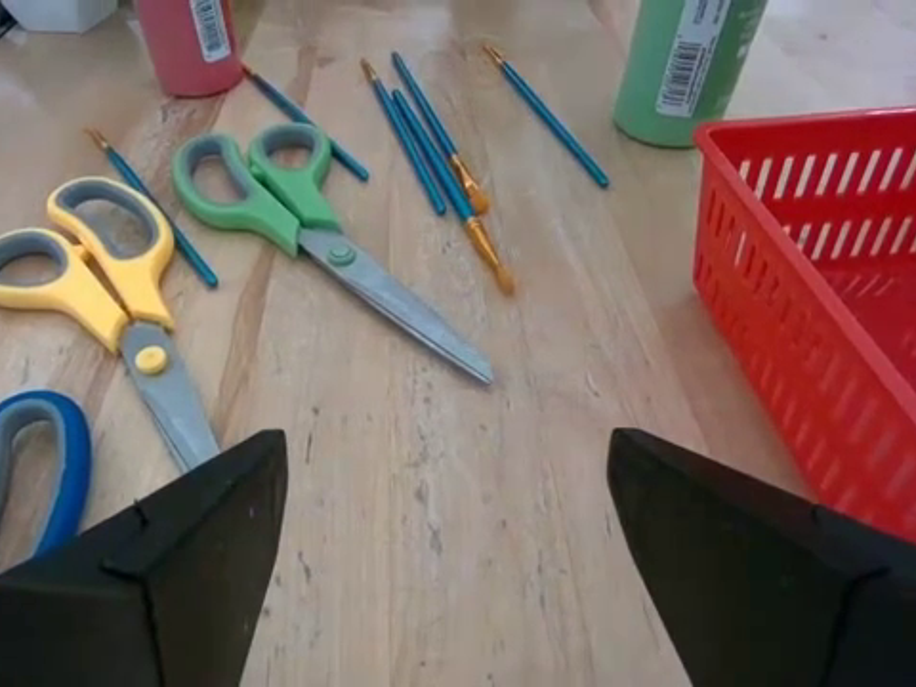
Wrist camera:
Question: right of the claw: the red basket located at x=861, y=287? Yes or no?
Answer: Yes.

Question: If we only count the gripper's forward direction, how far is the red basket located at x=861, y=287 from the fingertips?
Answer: About 118 mm.

